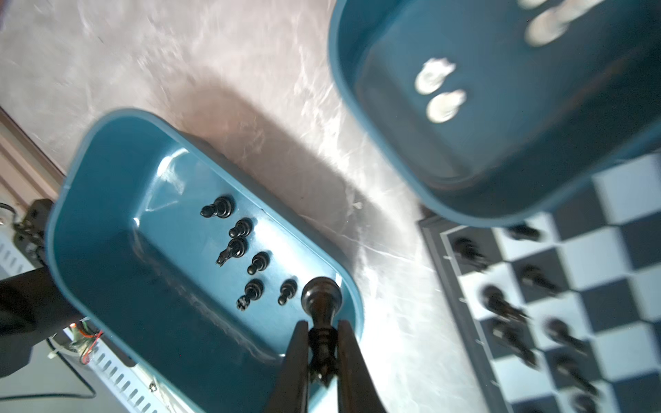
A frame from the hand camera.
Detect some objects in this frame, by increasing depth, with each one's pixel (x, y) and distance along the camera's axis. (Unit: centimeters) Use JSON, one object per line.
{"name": "white chess piece", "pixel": [433, 72], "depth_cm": 16.0}
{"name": "white chess piece", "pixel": [444, 106], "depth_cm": 17.7}
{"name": "blue plastic bin", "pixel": [489, 127], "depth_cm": 18.1}
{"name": "blue plastic bin", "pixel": [197, 272], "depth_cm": 24.1}

